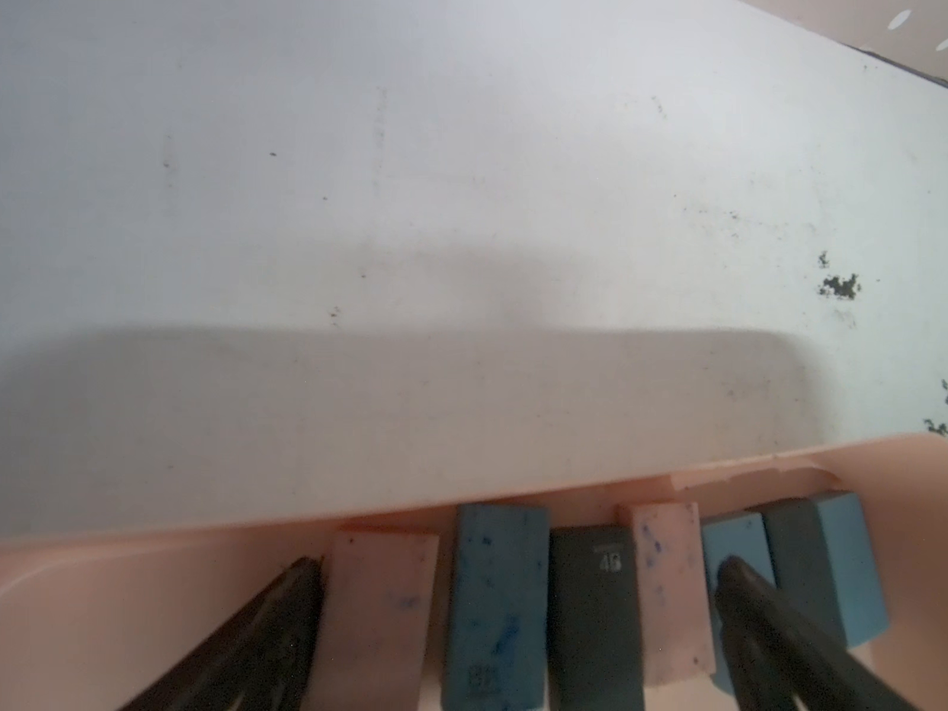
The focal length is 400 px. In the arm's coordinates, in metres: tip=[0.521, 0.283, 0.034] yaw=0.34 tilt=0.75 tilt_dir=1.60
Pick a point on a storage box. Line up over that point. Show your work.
Storage box: at (77, 615)
Spot straight below the gripper: (513, 570)
Error right in the image ≈ -0.093 m
Error up in the image ≈ -0.004 m
Image right, in the arm's axes = (cos(yaw), sin(yaw)) = (cos(0.34), sin(0.34)) = (0.943, 0.333)
Image up, in the arm's axes = (-sin(yaw), cos(yaw)) = (-0.333, 0.943)
Move = error right × image right + error up × image up = -0.093 × (0.943, 0.333) + (-0.004) × (-0.333, 0.943) = (-0.086, -0.035) m
Goal = tip + move = (0.521, 0.283) + (-0.086, -0.035) = (0.435, 0.248) m
Distance to move = √((-0.086)² + (-0.035)²) = 0.093 m
Already lined up (within 0.02 m)? 0.093 ≥ 0.02, so no
